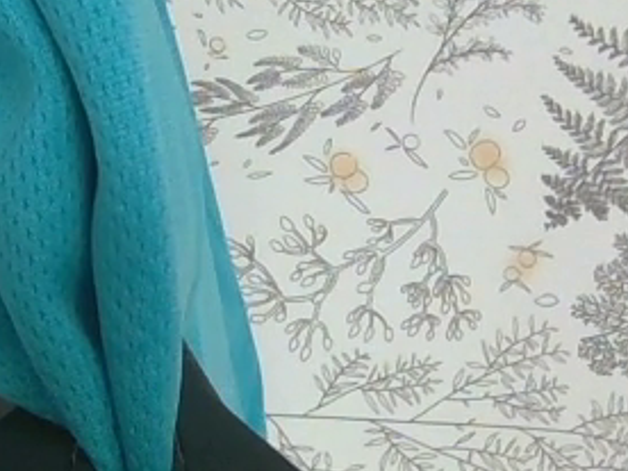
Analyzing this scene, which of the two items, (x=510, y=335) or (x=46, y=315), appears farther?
(x=510, y=335)

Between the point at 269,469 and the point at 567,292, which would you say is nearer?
the point at 269,469

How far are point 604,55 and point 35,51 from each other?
341 mm

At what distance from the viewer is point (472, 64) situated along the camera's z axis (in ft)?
1.223

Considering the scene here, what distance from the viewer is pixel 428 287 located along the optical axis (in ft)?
1.156

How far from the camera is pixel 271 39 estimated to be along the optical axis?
352 mm

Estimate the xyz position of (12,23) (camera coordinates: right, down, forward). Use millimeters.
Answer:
(-29, -21, 83)

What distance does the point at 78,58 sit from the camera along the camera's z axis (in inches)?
3.34

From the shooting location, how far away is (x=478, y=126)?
0.369 m

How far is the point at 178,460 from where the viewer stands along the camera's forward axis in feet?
0.294

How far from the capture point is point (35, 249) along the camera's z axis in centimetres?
8.8

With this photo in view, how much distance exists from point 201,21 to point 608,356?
202 mm

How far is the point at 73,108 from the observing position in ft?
0.285

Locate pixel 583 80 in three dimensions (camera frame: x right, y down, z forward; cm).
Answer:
(10.6, -6.2, 38.5)

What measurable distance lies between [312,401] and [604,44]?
0.622 feet

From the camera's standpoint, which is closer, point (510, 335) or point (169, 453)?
point (169, 453)

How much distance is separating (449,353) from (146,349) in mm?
269

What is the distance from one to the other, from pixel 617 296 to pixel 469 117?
3.53 inches

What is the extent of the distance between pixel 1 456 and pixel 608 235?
32.5 centimetres

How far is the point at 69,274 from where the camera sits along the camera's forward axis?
89 mm

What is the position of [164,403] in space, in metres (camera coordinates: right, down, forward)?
(-0.016, 0.018, 0.093)
